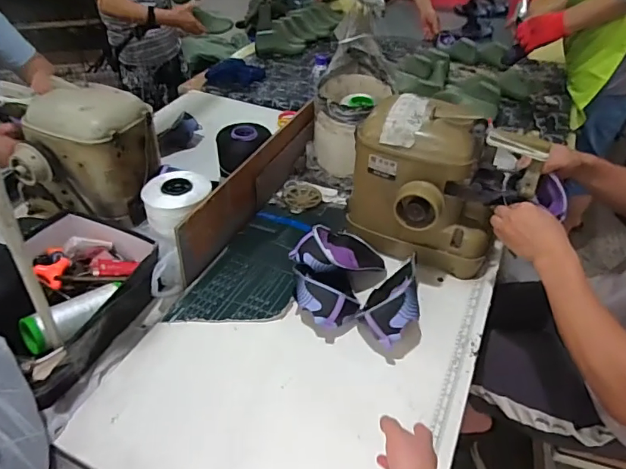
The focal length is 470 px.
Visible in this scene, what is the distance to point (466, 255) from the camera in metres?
0.927

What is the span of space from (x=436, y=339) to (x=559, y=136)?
887 millimetres

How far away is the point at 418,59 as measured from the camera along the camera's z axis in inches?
66.49

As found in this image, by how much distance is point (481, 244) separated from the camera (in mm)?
914

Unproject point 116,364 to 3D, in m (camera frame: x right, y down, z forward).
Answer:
(-0.324, 0.215, 0.781)

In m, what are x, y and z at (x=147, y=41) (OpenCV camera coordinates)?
(-0.633, -0.740, 1.811)

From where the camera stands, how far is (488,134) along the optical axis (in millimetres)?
879

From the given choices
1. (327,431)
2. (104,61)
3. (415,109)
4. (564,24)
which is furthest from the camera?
(104,61)

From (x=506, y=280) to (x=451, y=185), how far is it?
46.3 cm

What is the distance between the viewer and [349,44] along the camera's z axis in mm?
1169

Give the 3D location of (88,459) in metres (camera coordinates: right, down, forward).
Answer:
(-0.312, 0.312, 0.657)

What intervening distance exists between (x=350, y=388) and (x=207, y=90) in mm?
1232

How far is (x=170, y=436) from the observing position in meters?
0.683

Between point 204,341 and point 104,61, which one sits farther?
point 104,61

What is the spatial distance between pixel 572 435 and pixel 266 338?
593 mm

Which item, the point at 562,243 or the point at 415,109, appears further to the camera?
the point at 415,109

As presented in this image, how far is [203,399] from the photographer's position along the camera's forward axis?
0.729m

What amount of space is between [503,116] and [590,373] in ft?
3.338

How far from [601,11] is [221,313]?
144.2cm

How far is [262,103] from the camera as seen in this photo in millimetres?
1565

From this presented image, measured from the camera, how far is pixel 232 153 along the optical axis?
109.8 cm

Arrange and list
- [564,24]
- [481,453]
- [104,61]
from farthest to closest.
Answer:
[104,61] > [564,24] > [481,453]

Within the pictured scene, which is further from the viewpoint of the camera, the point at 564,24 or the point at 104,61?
the point at 104,61
